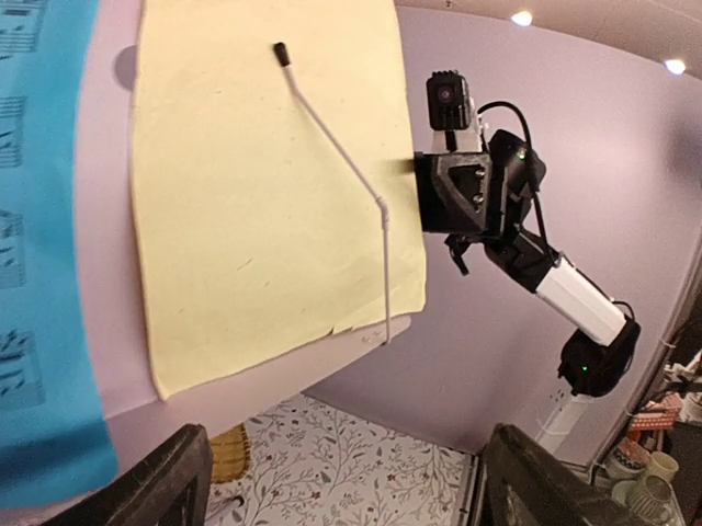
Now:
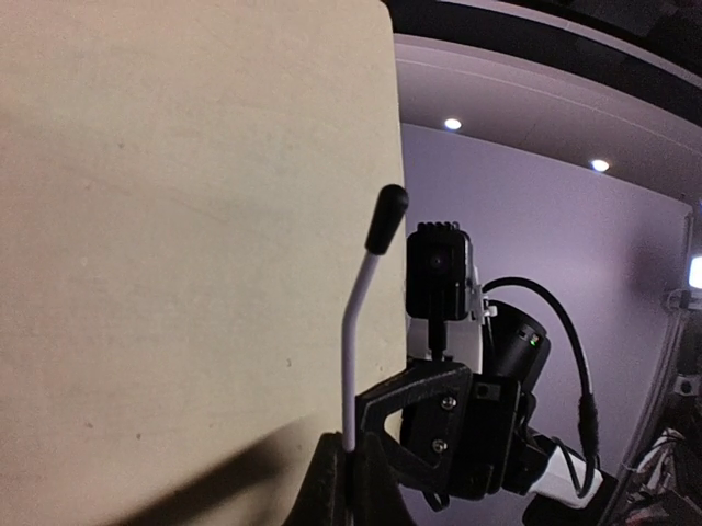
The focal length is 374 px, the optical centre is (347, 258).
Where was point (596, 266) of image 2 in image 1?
[634, 140]
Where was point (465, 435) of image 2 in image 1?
[466, 194]
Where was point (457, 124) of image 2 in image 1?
[529, 17]
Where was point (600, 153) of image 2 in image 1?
[672, 49]
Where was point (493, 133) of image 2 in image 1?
[563, 26]
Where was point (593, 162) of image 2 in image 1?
[667, 61]
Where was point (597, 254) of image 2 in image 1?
[635, 129]
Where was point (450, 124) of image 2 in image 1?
[520, 17]
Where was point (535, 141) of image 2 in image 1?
[607, 36]
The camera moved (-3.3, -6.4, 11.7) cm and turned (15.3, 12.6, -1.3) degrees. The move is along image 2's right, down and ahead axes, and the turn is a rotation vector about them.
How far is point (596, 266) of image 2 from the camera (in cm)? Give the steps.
Same point in image 1: (634, 140)
Lens distortion: too large to triangulate
Estimated depth ~ 58.0 cm
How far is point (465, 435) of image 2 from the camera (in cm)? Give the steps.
Same point in image 1: (466, 194)
Lens distortion: too large to triangulate
Estimated depth ~ 17.5 cm
